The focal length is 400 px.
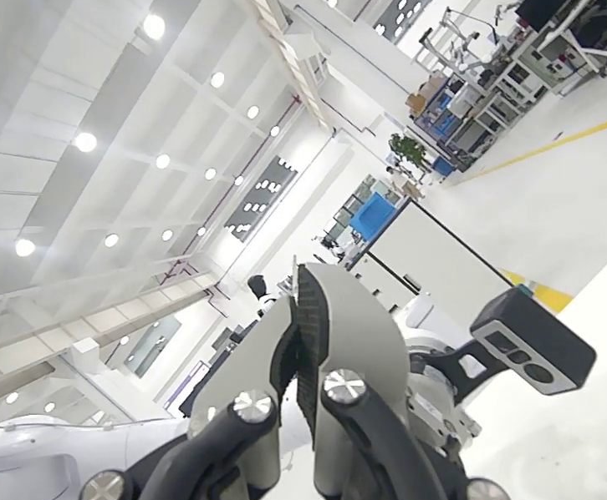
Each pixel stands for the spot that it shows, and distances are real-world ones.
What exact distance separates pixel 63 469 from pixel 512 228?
3.47 meters

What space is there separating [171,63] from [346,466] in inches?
194.46

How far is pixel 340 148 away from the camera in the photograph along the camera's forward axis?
6460 mm

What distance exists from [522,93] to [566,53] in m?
1.19

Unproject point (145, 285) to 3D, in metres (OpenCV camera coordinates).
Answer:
(-2.620, 0.574, 6.570)

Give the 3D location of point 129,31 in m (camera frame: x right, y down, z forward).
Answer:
(-1.504, -1.918, 3.513)

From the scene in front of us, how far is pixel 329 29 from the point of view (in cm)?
516.7

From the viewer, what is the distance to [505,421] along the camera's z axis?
1.750 feet

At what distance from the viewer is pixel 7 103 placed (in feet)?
9.70

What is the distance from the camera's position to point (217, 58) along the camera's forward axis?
4917mm

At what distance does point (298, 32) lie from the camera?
498.8cm

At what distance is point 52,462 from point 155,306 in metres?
6.25

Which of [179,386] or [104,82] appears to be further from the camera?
[179,386]

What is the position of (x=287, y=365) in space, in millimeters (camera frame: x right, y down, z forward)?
(-4, 34, 116)

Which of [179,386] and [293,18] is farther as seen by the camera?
[179,386]

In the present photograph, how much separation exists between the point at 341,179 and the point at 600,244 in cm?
458.1

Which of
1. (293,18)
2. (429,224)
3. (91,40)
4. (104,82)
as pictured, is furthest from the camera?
(293,18)

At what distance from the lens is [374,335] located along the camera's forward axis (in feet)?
0.35

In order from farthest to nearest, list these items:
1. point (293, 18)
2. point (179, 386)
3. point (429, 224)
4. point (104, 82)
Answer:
point (179, 386), point (293, 18), point (104, 82), point (429, 224)

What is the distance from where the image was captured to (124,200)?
504.1 cm

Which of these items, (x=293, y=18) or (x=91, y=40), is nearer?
(x=91, y=40)

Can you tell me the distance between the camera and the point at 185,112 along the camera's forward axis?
16.239 feet

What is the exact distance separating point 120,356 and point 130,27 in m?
4.72
